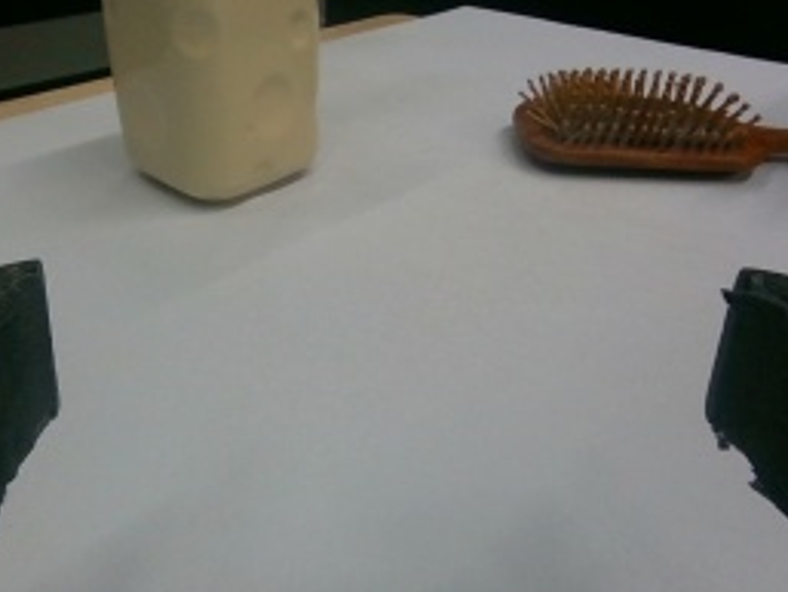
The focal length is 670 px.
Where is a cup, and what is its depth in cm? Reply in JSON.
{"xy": [210, 62], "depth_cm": 28.6}
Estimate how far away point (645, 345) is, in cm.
24.1
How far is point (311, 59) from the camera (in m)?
0.32
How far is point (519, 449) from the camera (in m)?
0.20
